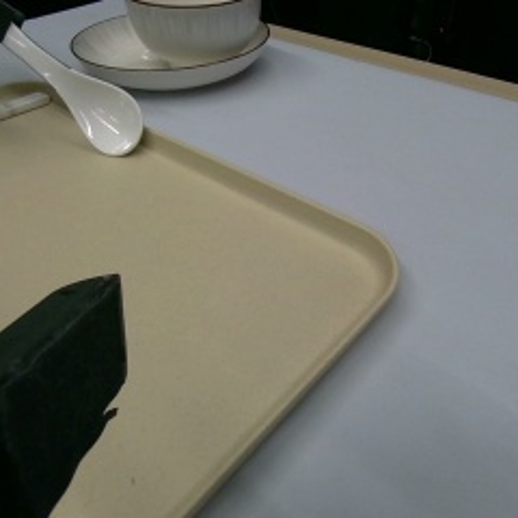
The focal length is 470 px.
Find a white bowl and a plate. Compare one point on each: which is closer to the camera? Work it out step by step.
White bowl: pixel (188, 29), depth ≈ 36.9 cm
Plate: pixel (108, 48), depth ≈ 44.0 cm
Comparison: 36.9 < 44.0
Closer to the camera: white bowl
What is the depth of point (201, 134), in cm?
35.0
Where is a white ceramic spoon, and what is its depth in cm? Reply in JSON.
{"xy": [102, 104], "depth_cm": 32.4}
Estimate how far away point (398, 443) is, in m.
0.175
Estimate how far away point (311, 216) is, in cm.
25.8
